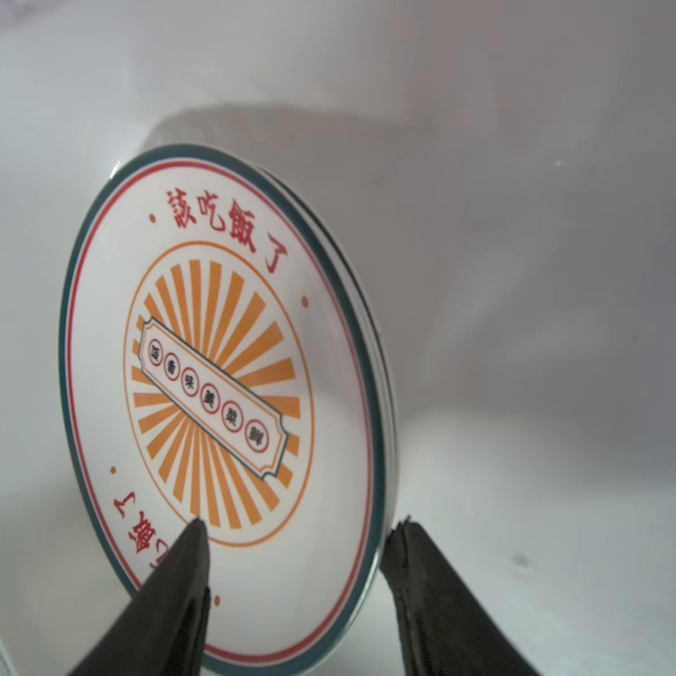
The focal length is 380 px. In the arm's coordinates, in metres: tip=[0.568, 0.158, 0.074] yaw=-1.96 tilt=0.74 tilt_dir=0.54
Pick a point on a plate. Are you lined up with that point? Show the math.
Plate: pixel (227, 388)
Going straight down, the gripper lands at: (342, 516)
Offset right in the image ≈ -0.054 m
Offset up in the image ≈ 0.029 m
Image right, in the arm's axes = (cos(yaw), sin(yaw)) = (cos(-1.96), sin(-1.96)) = (-0.379, -0.925)
Image up, in the arm's axes = (-sin(yaw), cos(yaw)) = (0.925, -0.379)
Move = offset right * image right + offset up * image up = -0.054 * (-0.379, -0.925) + 0.029 * (0.925, -0.379) = (0.047, 0.039) m
Goal = tip + move = (0.568, 0.158) + (0.047, 0.039) = (0.615, 0.197) m
Distance to move = sqrt(0.047^2 + 0.039^2) = 0.061 m
Lined up (within 0.02 m)? 0.061 >= 0.02, so no
